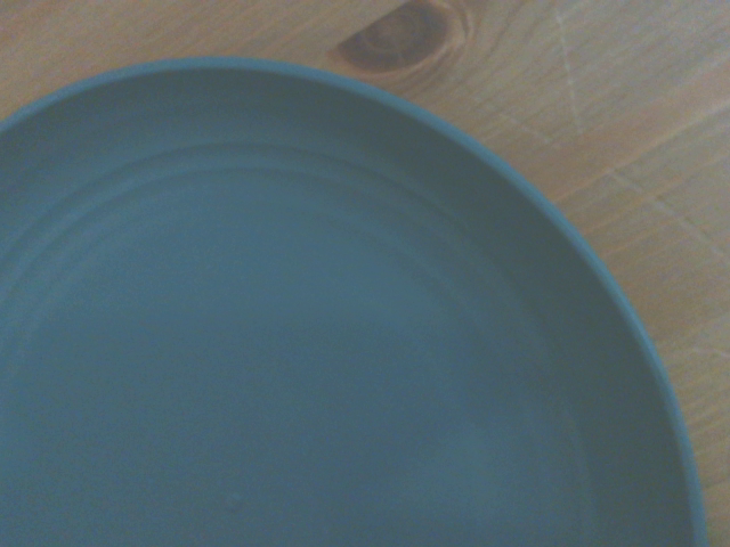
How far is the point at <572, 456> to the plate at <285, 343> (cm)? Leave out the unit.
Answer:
6.9
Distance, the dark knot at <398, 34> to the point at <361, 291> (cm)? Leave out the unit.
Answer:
6.1
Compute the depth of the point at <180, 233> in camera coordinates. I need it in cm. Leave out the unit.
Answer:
17.1
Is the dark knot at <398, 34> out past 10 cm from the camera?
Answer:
Yep
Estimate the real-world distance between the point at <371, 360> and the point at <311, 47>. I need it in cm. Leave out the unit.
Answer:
7.7
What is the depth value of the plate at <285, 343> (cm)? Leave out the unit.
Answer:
16.6
